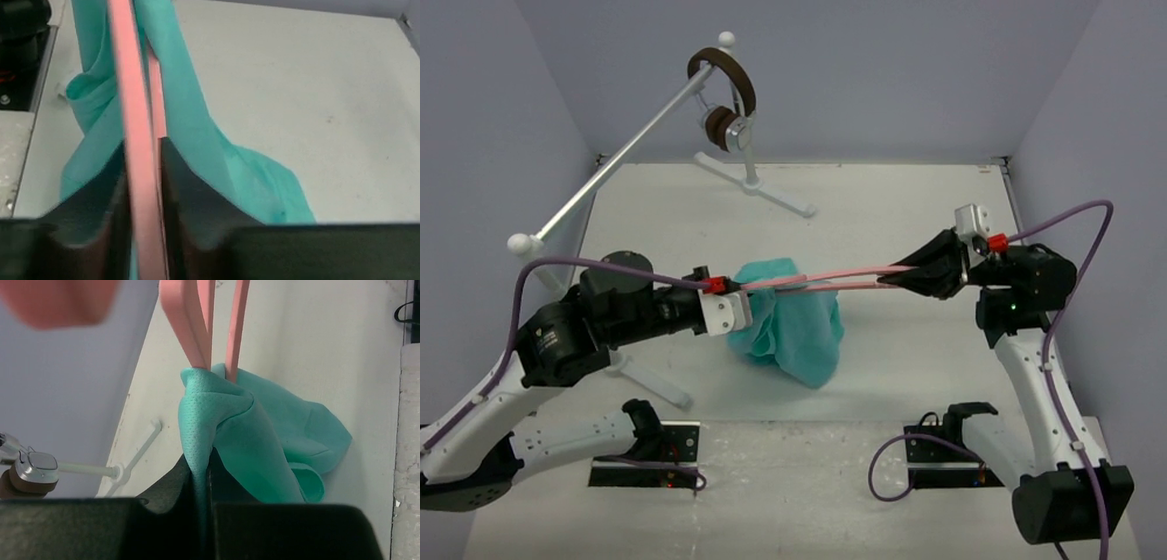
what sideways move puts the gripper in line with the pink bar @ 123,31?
Left by 8 mm.
